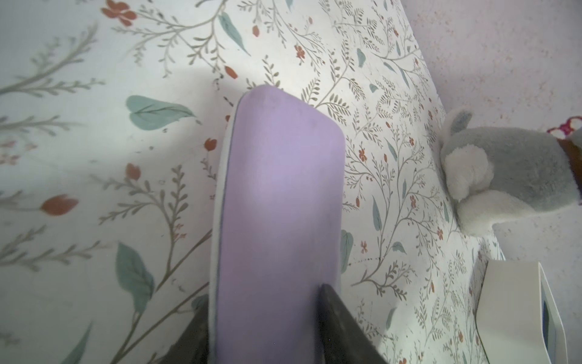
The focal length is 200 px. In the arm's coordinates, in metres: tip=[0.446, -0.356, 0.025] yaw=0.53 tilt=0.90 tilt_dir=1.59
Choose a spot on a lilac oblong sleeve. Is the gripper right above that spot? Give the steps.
Lilac oblong sleeve: pixel (277, 189)
Where the gripper would land: (277, 295)
Offset right in the picture ≈ -0.011 m
Offset up in the picture ≈ 0.042 m
Picture right, in the arm's axes = (cos(yaw), sin(yaw)) = (cos(0.53), sin(0.53)) = (0.863, 0.506)
Picture up, in the arm's axes = (-sin(yaw), cos(yaw)) = (-0.506, 0.863)
Move = offset right × picture right + offset up × picture up = -0.011 × (0.863, 0.506) + 0.042 × (-0.506, 0.863) = (-0.031, 0.031) m
New position = tip + move = (0.446, -0.356) + (-0.031, 0.031) = (0.415, -0.325) m
Length of the move = √((-0.031)² + 0.031²) = 0.044 m
Lined up (within 0.02 m)? 0.044 ≥ 0.02, so no
